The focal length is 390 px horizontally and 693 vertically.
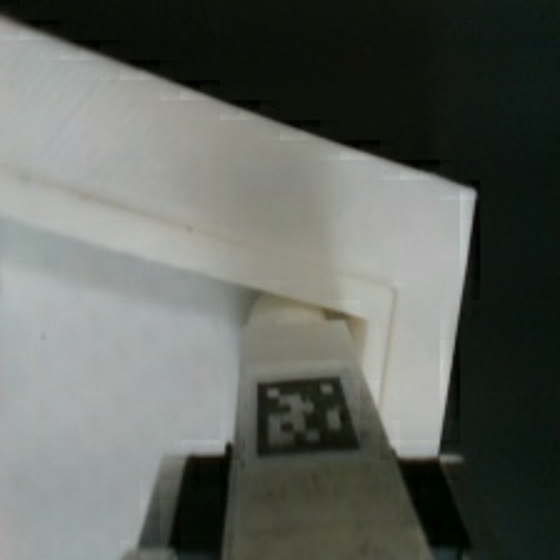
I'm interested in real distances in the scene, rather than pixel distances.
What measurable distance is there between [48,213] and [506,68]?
15.1 cm

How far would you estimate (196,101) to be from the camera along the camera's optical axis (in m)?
0.11

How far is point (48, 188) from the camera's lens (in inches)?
4.17

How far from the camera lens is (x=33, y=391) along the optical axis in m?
0.14

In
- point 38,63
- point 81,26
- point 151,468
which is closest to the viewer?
point 38,63

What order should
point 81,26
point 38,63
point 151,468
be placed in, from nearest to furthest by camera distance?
1. point 38,63
2. point 81,26
3. point 151,468

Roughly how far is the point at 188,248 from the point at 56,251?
5.6 cm

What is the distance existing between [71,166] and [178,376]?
2.24 inches

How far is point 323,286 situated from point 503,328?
0.09m

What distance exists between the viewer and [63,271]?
5.37 inches

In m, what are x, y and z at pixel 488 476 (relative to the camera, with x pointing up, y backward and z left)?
(-0.046, -0.163, -0.084)

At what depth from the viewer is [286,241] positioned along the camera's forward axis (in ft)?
0.37

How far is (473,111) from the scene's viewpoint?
14.3 cm

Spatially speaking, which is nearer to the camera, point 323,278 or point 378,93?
point 323,278

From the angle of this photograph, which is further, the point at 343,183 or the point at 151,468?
the point at 151,468

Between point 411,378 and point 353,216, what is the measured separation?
0.114 ft

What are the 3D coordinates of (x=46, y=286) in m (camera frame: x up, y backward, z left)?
(-0.002, -0.137, 0.082)

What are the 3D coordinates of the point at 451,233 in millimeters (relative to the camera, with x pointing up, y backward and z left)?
(7, -118, -50)

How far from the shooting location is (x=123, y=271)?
13.8 cm

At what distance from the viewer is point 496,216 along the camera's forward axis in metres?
0.15

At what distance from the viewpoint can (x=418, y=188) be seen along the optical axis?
115mm

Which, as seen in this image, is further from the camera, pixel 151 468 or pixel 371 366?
pixel 151 468

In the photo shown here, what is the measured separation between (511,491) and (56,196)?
0.583ft
